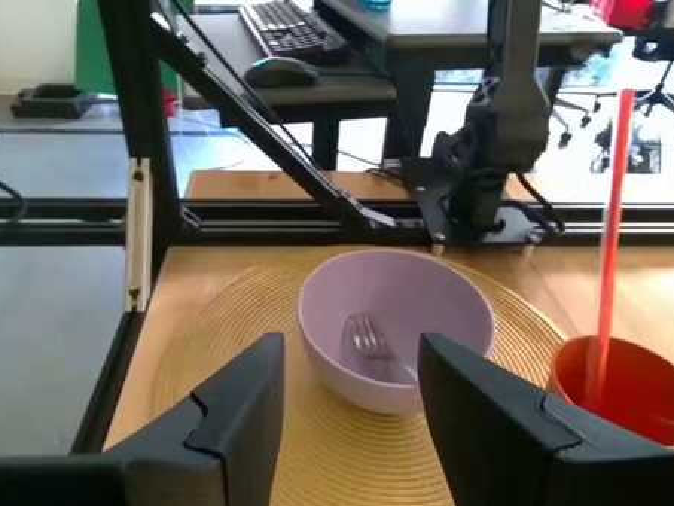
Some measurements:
Which way, rightward or leftward in the camera's view, must the red straw at [622, 125] be slid to knock into the metal fork at [371, 347]? leftward
A guess about which side of the red straw at [622, 125] the metal fork at [371, 347] is on turned out correct. Which side was guessed, left or right? left
Which border of the frame, right or left, lies furthest from the red cup at [652, 402]? left
Rejecting the object shown higher in the frame, which of the red straw at [622, 125] or the metal fork at [371, 347] would be chosen? the metal fork
If the robot was trying to centre the red cup at [652, 402], did its aim overshoot to the right? no
